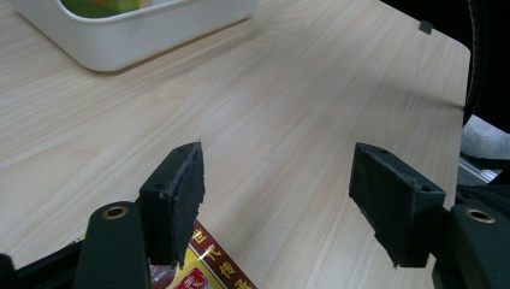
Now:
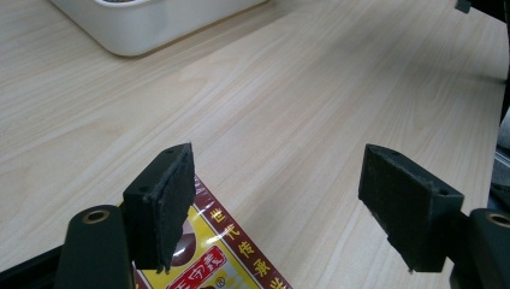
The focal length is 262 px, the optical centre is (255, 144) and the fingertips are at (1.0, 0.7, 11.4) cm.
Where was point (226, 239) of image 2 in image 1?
[207, 260]
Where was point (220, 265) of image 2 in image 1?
[201, 287]
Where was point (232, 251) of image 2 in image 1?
[213, 272]
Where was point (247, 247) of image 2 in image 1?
[228, 267]
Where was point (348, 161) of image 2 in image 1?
[325, 176]
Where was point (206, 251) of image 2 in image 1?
[187, 274]
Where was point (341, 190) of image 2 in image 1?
[319, 205]
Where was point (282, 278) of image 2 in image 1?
out of view
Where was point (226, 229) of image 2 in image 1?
[207, 250]
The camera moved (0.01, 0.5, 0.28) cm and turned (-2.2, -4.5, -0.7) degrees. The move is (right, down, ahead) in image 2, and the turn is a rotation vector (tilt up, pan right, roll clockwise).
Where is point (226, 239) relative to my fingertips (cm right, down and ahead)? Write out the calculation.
In image 1: (207, 260)
Lens distortion: small
Without the rotation = (207, 260) rotated by (2.2, 4.5, 0.7) degrees = (227, 246)
Parallax in y = 246 − 239 = 7 px, too small to triangulate
Depth ≈ 12.8 cm
Right of the camera = (x − centre x) × depth ÷ focal length = (226 − 255) × 12.8 ÷ 262 = -1.4 cm
Down from the camera = (y − centre y) × depth ÷ focal length = (239 − 144) × 12.8 ÷ 262 = 4.6 cm
From the fingertips = (right, down, depth) − fingertips = (-1.4, 4.6, 12.8) − (1.0, 0.7, 11.4) = (-2.4, 3.9, 1.4) cm
Between the fingers? no
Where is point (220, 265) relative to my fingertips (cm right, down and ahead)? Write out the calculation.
In image 1: (201, 287)
Lens distortion: small
Without the rotation = (201, 287) rotated by (2.2, 4.5, 0.7) degrees = (221, 272)
Parallax in y = 272 − 265 = 7 px, too small to triangulate
Depth ≈ 12.1 cm
Right of the camera = (x − centre x) × depth ÷ focal length = (220 − 255) × 12.1 ÷ 262 = -1.6 cm
Down from the camera = (y − centre y) × depth ÷ focal length = (265 − 144) × 12.1 ÷ 262 = 5.6 cm
From the fingertips = (right, down, depth) − fingertips = (-1.6, 5.6, 12.1) − (1.0, 0.7, 11.4) = (-2.6, 4.9, 0.7) cm
Between the fingers? no
